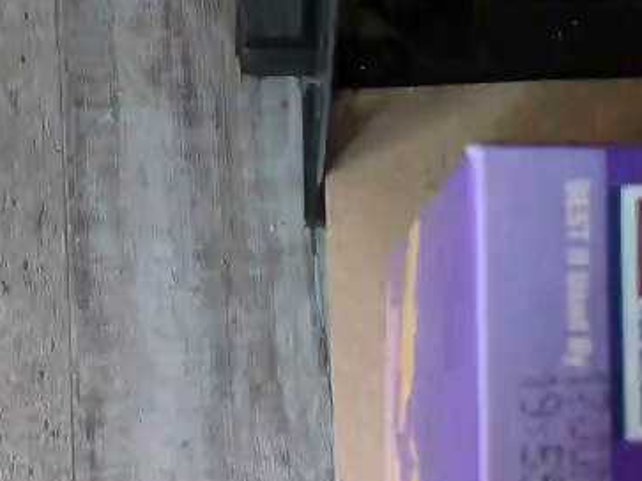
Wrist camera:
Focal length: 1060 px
shallower of the spot at (384,218) and the spot at (616,20)	spot at (616,20)
Euclidean distance the spot at (384,218) to the spot at (52,451) (cm)	15.1
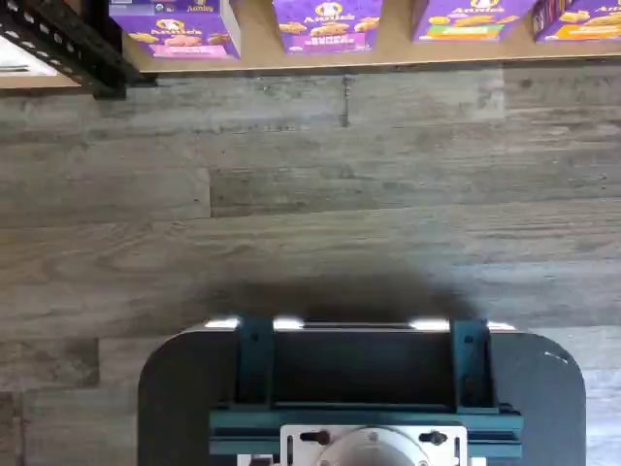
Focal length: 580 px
Euclidean distance the spot at (595,133) to the wood-look floor at (311,193) (cm)	48.3
